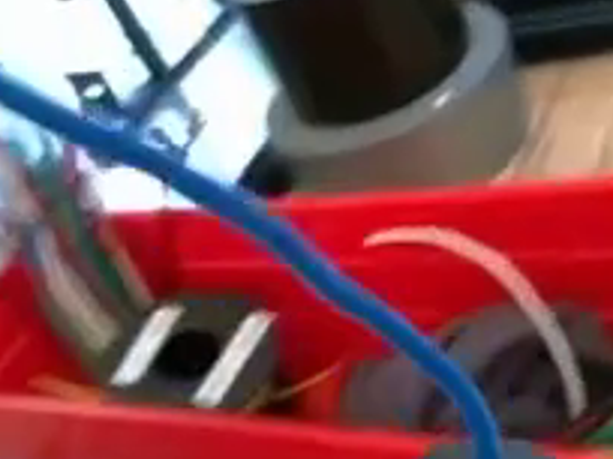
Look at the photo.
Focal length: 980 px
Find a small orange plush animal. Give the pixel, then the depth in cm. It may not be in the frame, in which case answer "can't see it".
can't see it
